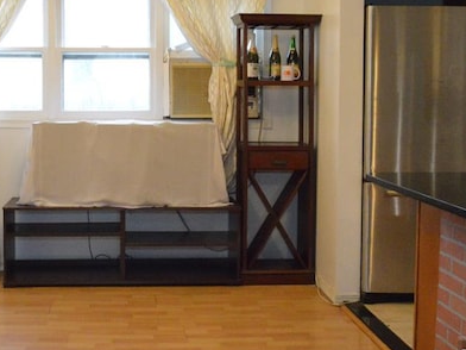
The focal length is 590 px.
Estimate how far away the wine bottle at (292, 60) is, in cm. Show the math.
Opposite edges: (291, 37), (298, 80)
Real span ≈ 30.2 cm
Span in pixels = √((298 - 291)² + (80 - 37)²) = 44 px
Depth = focal length · real span / span in pixels = 590 · 30.2 / 44 = 405.0 cm
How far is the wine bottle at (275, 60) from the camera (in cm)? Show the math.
Opposite edges: (275, 35), (275, 79)
Real span ≈ 31.4 cm
Span in pixels = 79 - 35 = 44 px
Depth = focal length · real span / span in pixels = 590 · 31.4 / 44 = 421.0 cm
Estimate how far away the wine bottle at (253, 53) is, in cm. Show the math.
Opposite edges: (252, 32), (252, 78)
Real span ≈ 32.0 cm
Span in pixels = 78 - 32 = 46 px
Depth = focal length · real span / span in pixels = 590 · 32.0 / 46 = 410.4 cm
